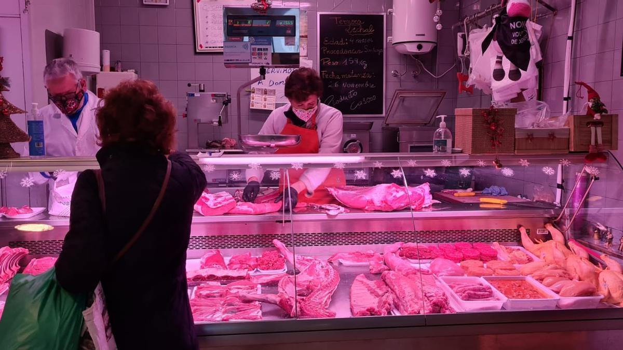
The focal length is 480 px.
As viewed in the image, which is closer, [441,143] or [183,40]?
[441,143]

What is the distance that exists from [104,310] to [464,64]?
20.7 feet

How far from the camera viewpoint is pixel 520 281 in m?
2.80

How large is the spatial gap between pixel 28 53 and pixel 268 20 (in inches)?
98.8

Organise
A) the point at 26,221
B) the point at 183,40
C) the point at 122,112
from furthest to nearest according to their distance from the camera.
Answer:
the point at 183,40 > the point at 26,221 > the point at 122,112

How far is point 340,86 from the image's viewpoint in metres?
7.18

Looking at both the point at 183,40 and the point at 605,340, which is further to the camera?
the point at 183,40

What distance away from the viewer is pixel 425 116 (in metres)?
6.44

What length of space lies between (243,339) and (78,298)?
814mm

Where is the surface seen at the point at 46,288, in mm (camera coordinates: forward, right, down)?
(1798, -984, 421)

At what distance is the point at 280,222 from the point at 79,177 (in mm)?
1394

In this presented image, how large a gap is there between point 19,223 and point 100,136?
4.53 feet

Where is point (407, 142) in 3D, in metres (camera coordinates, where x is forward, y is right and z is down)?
(6.26, 1.25, -0.42)

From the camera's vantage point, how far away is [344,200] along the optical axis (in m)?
3.08

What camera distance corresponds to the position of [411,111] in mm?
6340

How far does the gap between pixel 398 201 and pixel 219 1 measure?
5.00m

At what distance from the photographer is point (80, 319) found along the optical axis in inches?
71.7

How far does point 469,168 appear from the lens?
3045 mm

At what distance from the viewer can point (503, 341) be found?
246 centimetres

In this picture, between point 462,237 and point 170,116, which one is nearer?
point 170,116

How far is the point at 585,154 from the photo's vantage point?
297cm

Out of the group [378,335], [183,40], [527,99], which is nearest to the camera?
[378,335]

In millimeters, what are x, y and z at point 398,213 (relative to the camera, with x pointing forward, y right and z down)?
(3012, 545, 243)
